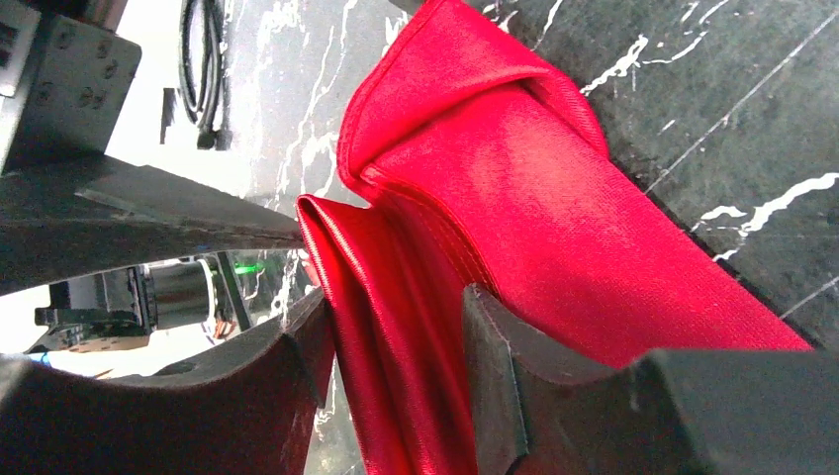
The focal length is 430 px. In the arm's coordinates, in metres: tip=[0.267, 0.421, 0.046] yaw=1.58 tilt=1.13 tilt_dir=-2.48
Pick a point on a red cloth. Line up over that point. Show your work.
Red cloth: pixel (505, 210)
Spot straight below the gripper: (455, 284)
Offset right in the picture ≈ 0.036 m
Offset up in the picture ≈ 0.028 m
Picture right, in the arm's axes = (cos(yaw), sin(yaw)) = (cos(1.58), sin(1.58)) = (-0.009, 1.000)
Picture up, in the arm's axes = (-sin(yaw), cos(yaw)) = (-1.000, -0.009)
Move = offset right × picture right + offset up × picture up = 0.036 × (-0.009, 1.000) + 0.028 × (-1.000, -0.009) = (-0.028, 0.036) m
Goal = tip + move = (0.267, 0.421) + (-0.028, 0.036) = (0.239, 0.457) m
Length of the move = √((-0.028)² + 0.036²) = 0.046 m
Lined up to begin with (within 0.02 m)? 0.046 ≥ 0.02, so no
